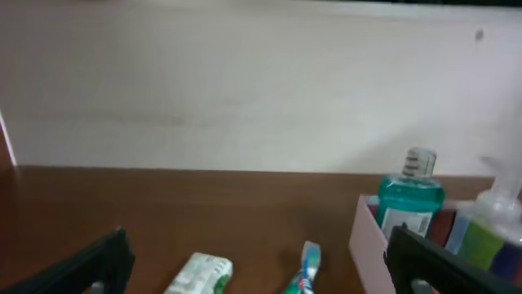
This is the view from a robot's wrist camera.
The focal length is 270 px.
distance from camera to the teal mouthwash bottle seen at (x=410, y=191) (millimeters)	330
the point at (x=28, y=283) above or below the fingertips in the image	below
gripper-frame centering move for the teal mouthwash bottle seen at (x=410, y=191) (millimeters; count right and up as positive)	188, -122
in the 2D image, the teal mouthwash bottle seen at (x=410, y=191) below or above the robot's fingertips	above
